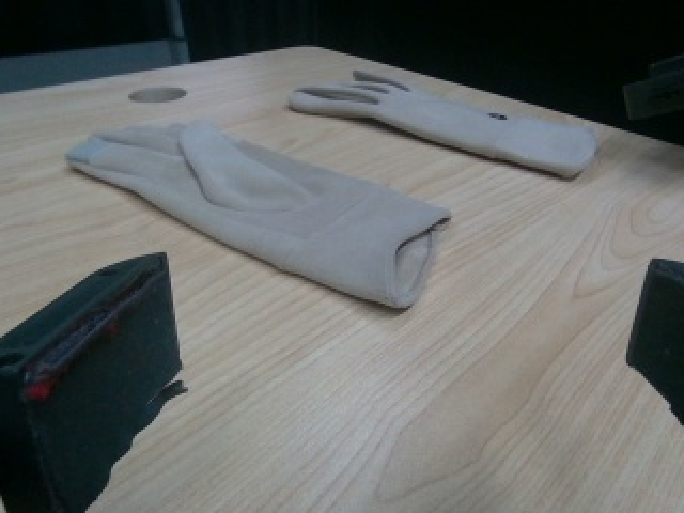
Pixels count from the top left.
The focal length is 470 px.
What's the distance to the surface at x=210, y=165 from the camera position?
Answer: About 11.4 in from the camera.
Find the distance between the surface at x=674, y=97 and the camera.
Answer: Looks like 11.0 in.
Is the surface at x=33, y=161 further away from the camera than the surface at x=379, y=370?
Answer: yes
i need the depth for the surface at x=591, y=144
Answer: Roughly 12.6 in from the viewpoint.
How far back from the lens is the surface at x=623, y=159?
Answer: The depth is 12.9 in.
